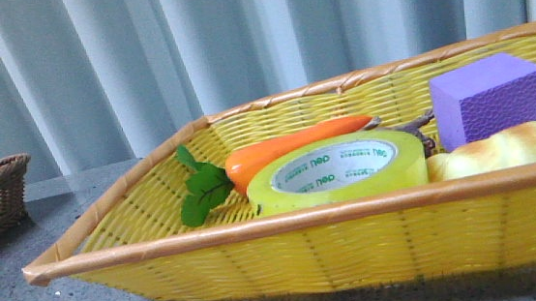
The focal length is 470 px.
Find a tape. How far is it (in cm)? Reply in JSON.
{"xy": [362, 164], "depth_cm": 33.1}
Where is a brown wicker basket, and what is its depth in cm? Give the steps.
Position in the image: (14, 165)
Edge pixels: (15, 155), (15, 225)
Span in pixels = 225 - 155 = 70 px
True span ~ 8.4 cm
Depth = focal length * true span / span in pixels = 470 * 8.4 / 70 = 56.4 cm
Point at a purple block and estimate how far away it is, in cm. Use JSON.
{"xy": [493, 94], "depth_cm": 31.7}
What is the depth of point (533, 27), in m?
0.405
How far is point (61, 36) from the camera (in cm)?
69.2
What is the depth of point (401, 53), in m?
0.627
